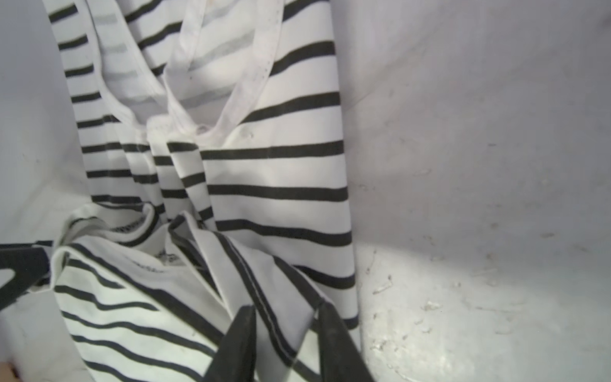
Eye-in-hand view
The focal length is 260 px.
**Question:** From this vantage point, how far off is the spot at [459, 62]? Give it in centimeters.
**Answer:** I'd estimate 9.3 centimeters.

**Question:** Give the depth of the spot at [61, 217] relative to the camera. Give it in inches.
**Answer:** 9.6 inches.

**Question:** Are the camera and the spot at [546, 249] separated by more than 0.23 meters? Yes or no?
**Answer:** No.

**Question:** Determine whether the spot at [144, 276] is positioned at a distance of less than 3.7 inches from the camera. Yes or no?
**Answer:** No.

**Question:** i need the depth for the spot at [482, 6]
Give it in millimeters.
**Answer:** Estimated at 87 millimeters.

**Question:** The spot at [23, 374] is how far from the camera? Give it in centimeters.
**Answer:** 39.0 centimeters or so.

